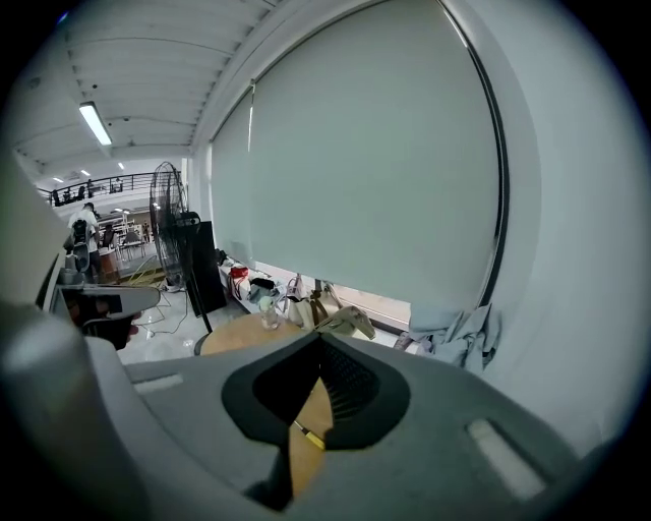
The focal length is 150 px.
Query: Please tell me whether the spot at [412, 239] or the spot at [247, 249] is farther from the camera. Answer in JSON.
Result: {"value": "spot at [247, 249]"}
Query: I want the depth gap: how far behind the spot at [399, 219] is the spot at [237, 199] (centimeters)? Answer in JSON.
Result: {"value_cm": 89.8}
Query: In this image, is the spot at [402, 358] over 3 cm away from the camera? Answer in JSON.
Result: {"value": true}
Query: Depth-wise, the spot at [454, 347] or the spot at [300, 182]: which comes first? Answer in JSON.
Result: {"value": "spot at [454, 347]"}
